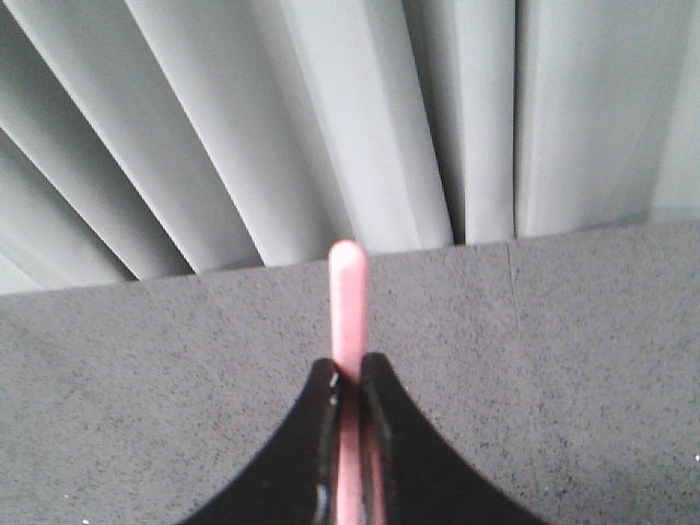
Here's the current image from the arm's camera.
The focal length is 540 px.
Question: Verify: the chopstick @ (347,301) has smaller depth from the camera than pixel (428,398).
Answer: Yes

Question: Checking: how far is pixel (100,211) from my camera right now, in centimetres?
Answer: 51.6 cm from the camera.

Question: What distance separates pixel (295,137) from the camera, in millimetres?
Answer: Maybe 468 mm.

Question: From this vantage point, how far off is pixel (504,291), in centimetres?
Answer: Somewhere near 42.9 cm.

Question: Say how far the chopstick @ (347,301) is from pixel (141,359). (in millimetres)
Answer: Around 437 mm, point to point.

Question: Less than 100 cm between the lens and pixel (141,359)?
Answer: Yes

